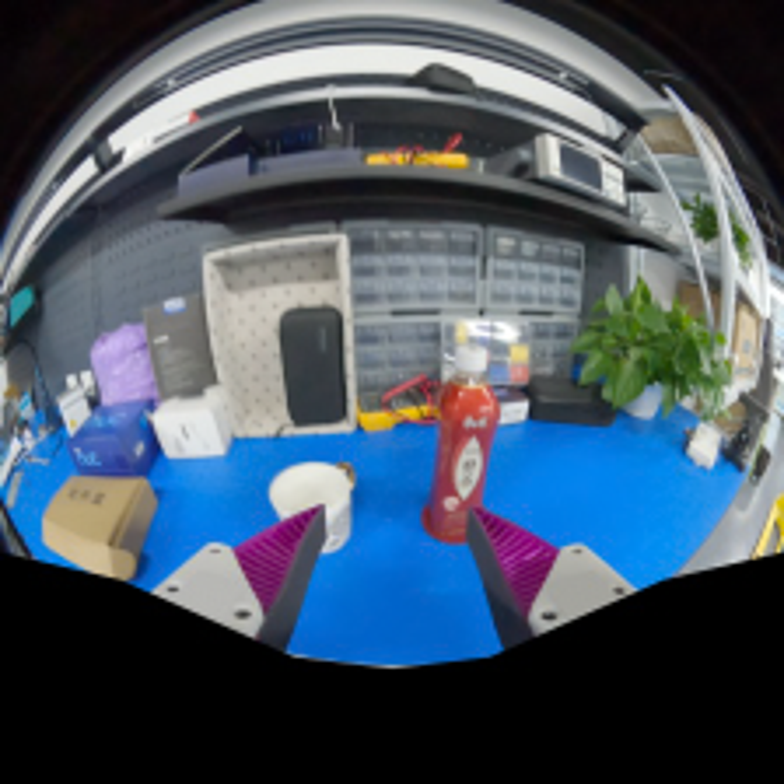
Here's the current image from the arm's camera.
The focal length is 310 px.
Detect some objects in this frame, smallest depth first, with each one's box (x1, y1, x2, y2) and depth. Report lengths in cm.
1. red bottle: [424, 346, 500, 542]; 26.3 cm
2. white cup: [270, 462, 357, 553]; 34.0 cm
3. white box: [150, 385, 234, 458]; 45.6 cm
4. dark gray box: [144, 294, 217, 399]; 46.7 cm
5. black rectangular case: [280, 308, 346, 427]; 48.6 cm
6. beige fabric storage bin: [203, 234, 357, 438]; 50.2 cm
7. black rectangular case: [528, 378, 616, 427]; 54.1 cm

